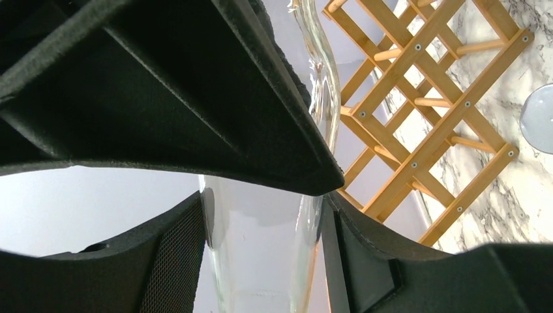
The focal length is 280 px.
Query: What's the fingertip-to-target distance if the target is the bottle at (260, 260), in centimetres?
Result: Roughly 3.4 centimetres.
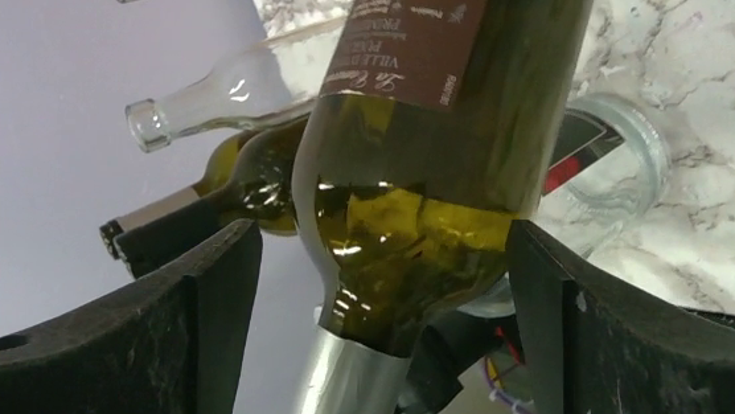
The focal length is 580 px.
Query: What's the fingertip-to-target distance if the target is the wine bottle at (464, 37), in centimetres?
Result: Roughly 5.3 centimetres.
